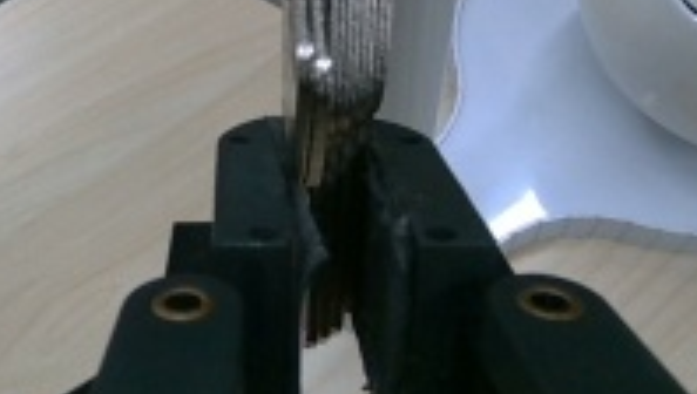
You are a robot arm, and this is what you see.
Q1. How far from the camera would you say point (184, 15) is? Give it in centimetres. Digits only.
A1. 34.7

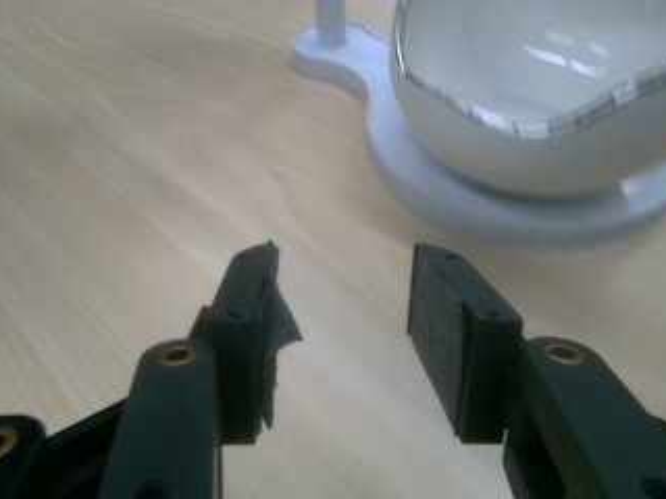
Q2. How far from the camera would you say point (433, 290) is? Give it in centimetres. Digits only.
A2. 9.3

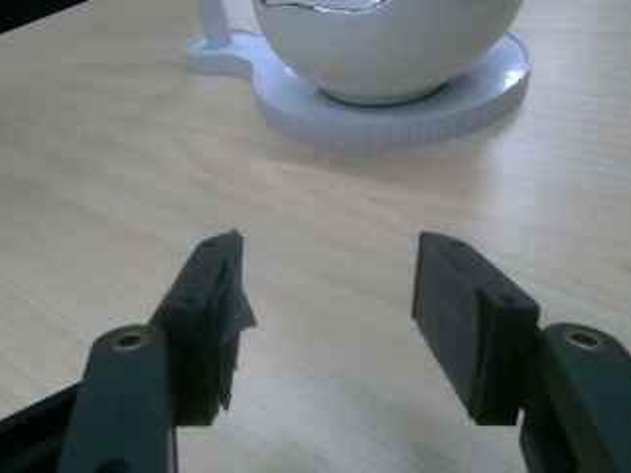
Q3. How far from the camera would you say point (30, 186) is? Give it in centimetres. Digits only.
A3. 24.1

